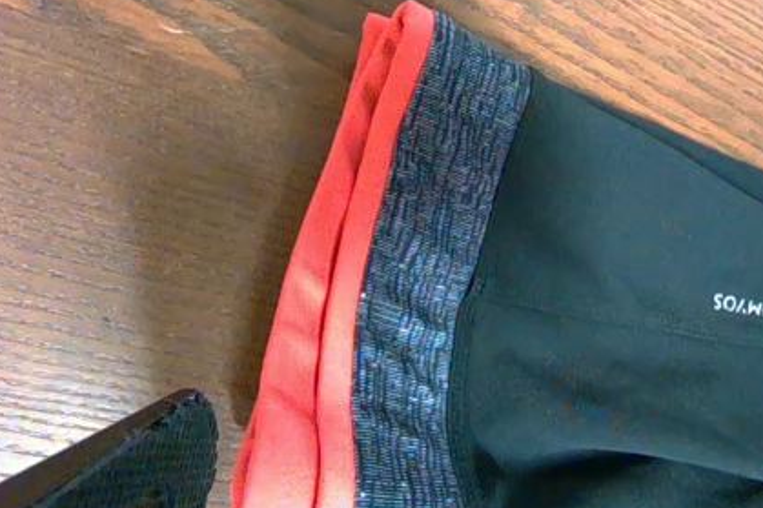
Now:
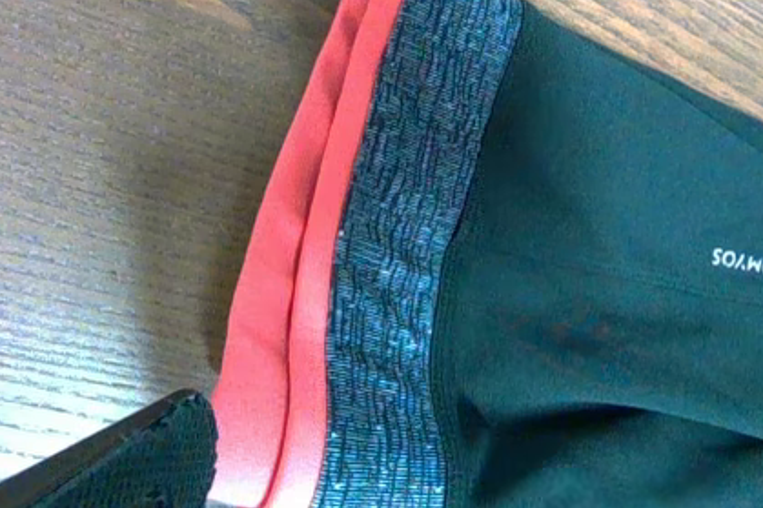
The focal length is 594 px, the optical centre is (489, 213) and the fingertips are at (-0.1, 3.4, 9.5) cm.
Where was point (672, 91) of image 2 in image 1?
[669, 145]
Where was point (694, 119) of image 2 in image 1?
[690, 170]
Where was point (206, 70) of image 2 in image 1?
[198, 119]
